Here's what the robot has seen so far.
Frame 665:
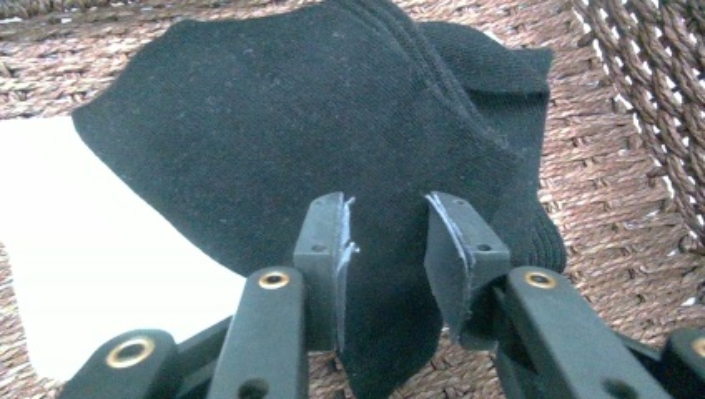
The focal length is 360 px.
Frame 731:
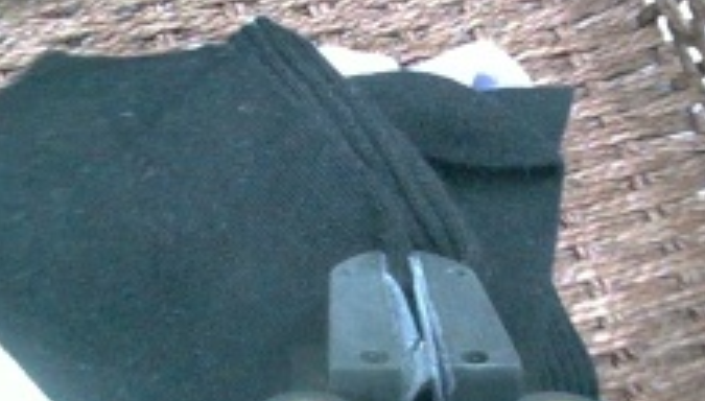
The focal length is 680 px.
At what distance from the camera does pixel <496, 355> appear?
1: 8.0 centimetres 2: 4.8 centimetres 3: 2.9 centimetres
1
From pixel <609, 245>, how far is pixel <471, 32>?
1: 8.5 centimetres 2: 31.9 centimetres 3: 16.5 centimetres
1
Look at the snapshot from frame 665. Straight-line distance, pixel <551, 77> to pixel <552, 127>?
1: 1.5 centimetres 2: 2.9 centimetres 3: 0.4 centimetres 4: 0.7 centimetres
2
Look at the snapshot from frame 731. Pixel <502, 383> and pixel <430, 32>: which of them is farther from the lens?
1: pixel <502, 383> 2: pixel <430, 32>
2
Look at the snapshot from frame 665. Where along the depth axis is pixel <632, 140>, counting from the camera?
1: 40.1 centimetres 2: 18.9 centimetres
2
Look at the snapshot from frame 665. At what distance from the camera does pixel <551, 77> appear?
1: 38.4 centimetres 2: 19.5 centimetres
2
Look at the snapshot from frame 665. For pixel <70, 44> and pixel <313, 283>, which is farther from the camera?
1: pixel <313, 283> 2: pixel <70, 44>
2
